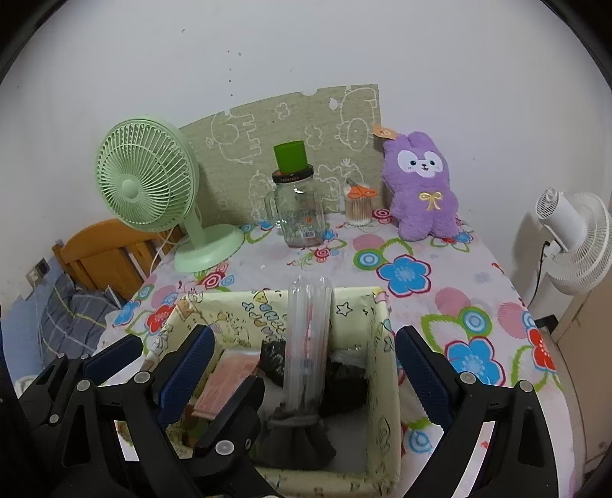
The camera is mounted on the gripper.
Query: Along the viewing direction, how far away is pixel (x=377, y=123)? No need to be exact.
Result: Approx. 0.41 meters
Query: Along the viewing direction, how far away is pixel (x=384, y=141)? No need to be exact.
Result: Approx. 0.41 meters
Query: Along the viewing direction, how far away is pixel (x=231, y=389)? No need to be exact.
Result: Approx. 0.17 meters
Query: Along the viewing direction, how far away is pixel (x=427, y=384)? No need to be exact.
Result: Approx. 0.07 meters
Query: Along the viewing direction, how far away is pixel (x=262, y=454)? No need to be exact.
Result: Approx. 0.13 meters
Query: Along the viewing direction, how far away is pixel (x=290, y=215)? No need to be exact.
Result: Approx. 0.40 meters
